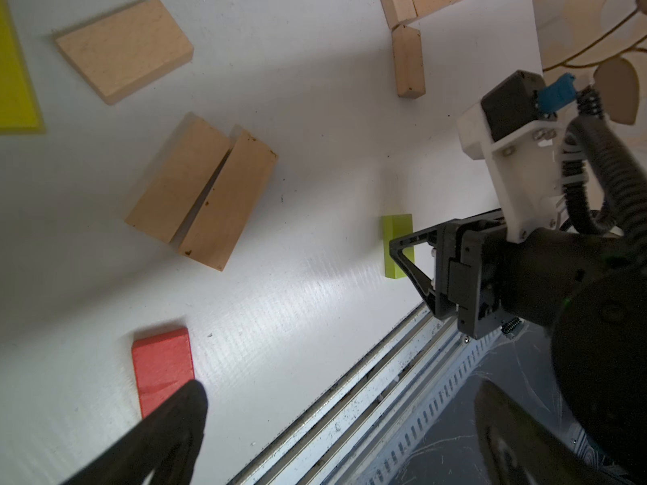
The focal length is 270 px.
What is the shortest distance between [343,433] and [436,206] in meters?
0.24

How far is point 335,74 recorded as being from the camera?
236 millimetres

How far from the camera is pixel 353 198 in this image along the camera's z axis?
0.25 metres

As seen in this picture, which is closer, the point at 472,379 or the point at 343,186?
the point at 343,186

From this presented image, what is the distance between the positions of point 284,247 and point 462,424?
0.32 meters

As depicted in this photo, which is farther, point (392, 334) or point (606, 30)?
point (606, 30)

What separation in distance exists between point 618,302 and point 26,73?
10.36 inches

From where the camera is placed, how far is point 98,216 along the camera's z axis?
0.16 meters

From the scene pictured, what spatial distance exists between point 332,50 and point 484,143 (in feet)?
0.51

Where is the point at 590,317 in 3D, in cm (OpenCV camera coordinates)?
(8.8, 2.3, 8.3)

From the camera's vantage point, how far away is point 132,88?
163 mm

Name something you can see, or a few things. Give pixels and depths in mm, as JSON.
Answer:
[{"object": "red block", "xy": [161, 361], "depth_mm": 168}]

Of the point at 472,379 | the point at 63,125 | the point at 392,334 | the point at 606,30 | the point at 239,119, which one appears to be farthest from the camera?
the point at 606,30

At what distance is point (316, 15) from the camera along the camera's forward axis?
0.741 ft

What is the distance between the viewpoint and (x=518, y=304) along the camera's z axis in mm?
159

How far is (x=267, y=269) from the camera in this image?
211 millimetres

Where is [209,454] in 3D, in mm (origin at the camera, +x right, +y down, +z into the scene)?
(-79, 139, 195)

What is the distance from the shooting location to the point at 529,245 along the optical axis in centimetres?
15.3
